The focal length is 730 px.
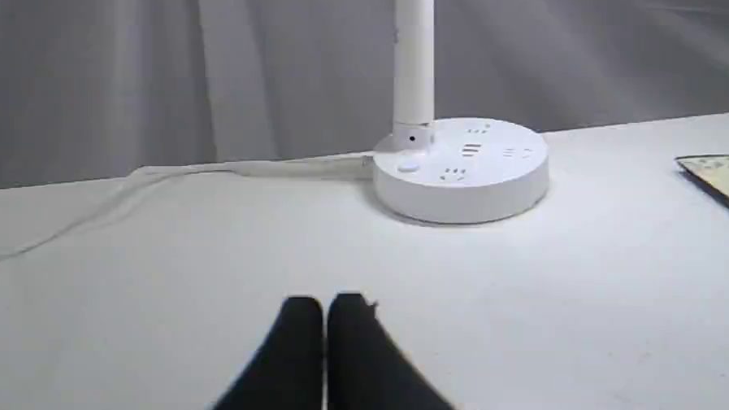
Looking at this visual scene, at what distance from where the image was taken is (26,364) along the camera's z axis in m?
0.46

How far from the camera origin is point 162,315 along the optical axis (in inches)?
19.50

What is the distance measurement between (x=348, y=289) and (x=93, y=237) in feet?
0.78

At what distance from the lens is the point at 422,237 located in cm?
56.1

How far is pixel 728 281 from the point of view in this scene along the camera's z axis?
488 mm

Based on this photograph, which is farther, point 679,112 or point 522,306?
point 679,112

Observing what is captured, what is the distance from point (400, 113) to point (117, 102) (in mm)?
956

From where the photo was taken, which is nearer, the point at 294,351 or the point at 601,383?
the point at 294,351

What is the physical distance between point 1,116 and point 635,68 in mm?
1283

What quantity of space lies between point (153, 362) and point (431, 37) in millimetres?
326

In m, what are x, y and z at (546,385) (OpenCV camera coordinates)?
(0.098, 0.098, 0.414)

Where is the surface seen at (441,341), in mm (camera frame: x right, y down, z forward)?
(46, 82, 452)

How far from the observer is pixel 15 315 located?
507 mm

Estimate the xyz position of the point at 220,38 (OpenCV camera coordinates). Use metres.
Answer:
(-0.274, -0.317, 1.369)

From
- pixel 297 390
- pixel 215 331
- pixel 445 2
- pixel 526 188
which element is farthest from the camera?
pixel 445 2

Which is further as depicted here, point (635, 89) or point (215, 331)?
point (635, 89)

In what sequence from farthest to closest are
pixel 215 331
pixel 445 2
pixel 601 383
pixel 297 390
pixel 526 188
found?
pixel 445 2 → pixel 526 188 → pixel 215 331 → pixel 601 383 → pixel 297 390

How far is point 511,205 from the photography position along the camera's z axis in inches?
22.61

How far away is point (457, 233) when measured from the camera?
1.851ft

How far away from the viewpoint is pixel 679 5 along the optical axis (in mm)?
1470

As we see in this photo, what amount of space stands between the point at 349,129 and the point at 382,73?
0.421 feet

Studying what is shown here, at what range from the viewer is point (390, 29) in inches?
54.51

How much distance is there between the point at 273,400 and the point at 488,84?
4.774ft
